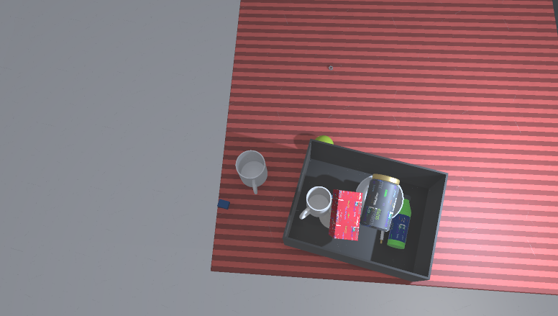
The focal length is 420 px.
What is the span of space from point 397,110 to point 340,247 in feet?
1.655

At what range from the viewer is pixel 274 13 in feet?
5.185

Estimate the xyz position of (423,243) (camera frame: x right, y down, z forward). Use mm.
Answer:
(423, 251, 1237)

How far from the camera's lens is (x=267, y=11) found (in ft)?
5.196

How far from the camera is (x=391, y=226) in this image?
128.2 cm

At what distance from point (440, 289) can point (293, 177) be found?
3.895 feet

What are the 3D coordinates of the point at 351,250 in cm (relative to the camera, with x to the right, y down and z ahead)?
(22.5, 28.3, 129.5)

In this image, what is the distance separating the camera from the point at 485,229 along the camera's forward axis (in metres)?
1.300

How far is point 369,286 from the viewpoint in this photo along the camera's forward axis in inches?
82.87

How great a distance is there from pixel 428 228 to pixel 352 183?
0.271 m

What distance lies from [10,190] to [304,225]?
74.44 inches

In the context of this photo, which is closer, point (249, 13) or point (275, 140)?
point (275, 140)

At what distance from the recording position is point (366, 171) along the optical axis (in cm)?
135.8

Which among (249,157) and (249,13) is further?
(249,13)

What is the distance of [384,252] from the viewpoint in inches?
50.75

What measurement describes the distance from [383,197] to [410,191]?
0.251 metres

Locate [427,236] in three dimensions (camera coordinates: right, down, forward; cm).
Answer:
(42.6, 22.5, 121.1)

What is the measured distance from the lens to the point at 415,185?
1347 millimetres

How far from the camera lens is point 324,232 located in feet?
4.318

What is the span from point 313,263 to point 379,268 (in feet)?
0.693
